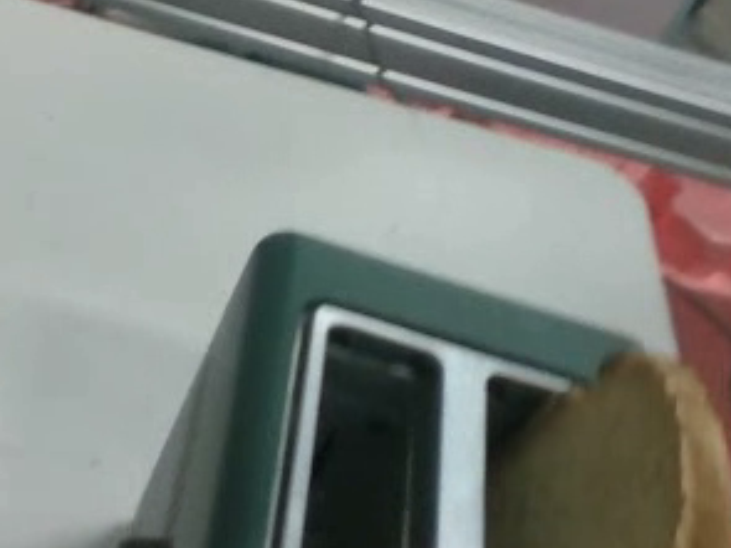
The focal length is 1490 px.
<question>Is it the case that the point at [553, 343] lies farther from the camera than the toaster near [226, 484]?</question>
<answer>yes</answer>
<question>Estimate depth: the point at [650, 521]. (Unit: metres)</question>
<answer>Looks like 0.357 m.</answer>
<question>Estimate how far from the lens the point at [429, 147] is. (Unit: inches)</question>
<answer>About 30.4 in.</answer>
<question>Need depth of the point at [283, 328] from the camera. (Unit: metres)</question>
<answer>Roughly 0.415 m from the viewpoint.</answer>
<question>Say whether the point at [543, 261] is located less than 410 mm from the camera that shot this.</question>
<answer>no</answer>
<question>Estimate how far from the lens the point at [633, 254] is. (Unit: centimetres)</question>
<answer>Around 77.0 cm.</answer>
